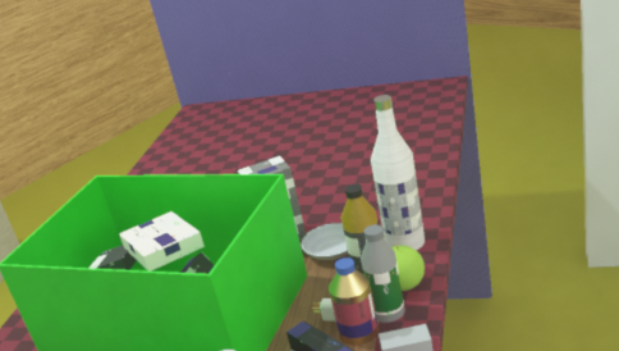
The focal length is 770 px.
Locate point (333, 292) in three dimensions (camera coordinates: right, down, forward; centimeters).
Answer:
(3.7, 18.6, 122.4)

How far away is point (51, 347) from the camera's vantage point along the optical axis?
1.332 m

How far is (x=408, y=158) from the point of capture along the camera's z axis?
1.386m

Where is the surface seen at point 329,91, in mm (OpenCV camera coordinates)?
(57, -242, 2263)

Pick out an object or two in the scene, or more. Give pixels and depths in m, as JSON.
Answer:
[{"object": "box", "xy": [161, 241], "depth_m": 1.286}, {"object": "bottle", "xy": [352, 304], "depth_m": 1.215}]

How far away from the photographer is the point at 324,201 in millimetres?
1696

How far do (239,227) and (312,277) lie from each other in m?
0.166

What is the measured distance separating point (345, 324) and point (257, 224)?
216 millimetres

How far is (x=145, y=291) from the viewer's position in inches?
46.40

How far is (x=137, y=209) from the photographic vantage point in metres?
1.512

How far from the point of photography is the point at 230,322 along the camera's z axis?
3.845ft

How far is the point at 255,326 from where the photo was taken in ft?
4.097

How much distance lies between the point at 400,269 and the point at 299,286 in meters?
0.208

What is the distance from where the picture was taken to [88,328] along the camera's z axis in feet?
4.169
